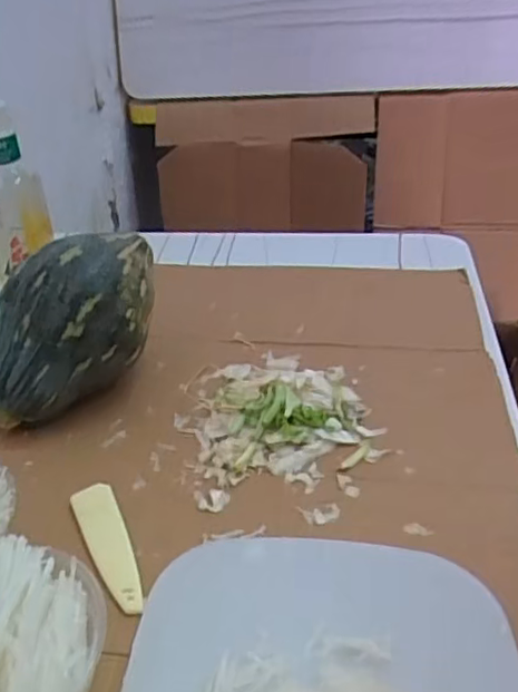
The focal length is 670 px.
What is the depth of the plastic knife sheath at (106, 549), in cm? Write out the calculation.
Endpoints: (87, 487), (135, 616)
Actual size ≈ 9.1 cm
Apparent size = √((135 − 87)² + (616 − 487)²) = 138 px
Distance = focal length × actual size ÷ apparent size = 670 × 9.1 ÷ 138 = 44.2 cm
